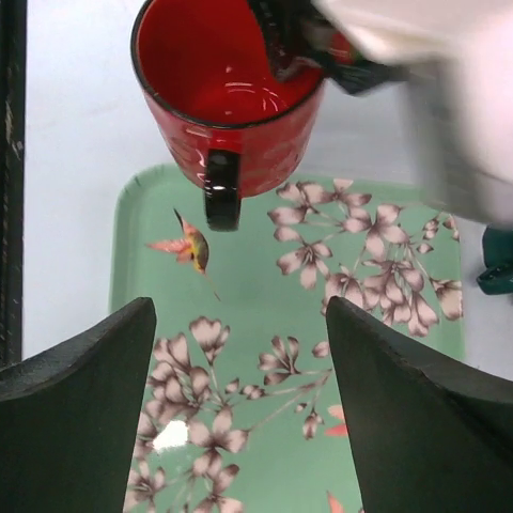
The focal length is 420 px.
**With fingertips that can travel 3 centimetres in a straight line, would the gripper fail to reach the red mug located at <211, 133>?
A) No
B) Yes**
B

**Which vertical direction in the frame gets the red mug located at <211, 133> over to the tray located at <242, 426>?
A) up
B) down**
B

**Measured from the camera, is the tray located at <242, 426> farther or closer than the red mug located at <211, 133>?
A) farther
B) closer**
A

